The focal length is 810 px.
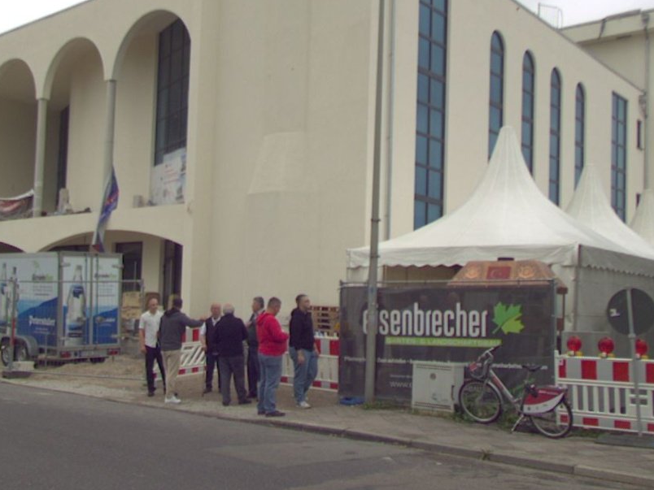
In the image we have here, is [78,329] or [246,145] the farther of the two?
[246,145]

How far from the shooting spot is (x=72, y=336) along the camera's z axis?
57.3 ft

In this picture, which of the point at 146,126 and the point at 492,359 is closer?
the point at 492,359

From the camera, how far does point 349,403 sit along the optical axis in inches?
519

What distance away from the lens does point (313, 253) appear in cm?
2125

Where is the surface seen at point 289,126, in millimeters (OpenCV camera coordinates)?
(-1047, -3110, 21923)

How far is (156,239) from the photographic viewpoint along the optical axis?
1063 inches

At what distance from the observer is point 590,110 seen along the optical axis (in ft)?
109

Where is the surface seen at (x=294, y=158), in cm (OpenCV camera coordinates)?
(-90, -222, 2161)

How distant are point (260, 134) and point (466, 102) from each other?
6432mm

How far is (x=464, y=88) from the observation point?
24925 mm

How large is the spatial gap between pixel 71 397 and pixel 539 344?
7595 millimetres

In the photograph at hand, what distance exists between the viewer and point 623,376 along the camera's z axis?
1085 centimetres

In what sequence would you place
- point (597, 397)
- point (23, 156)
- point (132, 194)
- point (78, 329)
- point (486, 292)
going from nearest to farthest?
point (486, 292) < point (597, 397) < point (78, 329) < point (132, 194) < point (23, 156)

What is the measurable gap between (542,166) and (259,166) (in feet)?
38.6

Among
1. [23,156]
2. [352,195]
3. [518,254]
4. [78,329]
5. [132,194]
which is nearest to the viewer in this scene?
[518,254]

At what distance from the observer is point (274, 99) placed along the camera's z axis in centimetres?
2218

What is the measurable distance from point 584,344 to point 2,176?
1200 inches

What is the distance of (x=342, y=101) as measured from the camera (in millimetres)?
21218

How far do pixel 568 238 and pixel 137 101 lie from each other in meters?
17.6

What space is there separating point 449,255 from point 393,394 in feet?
14.7

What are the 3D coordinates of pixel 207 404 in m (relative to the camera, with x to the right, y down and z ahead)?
(-1.99, 2.58, 13.33)

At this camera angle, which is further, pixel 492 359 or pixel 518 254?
pixel 518 254
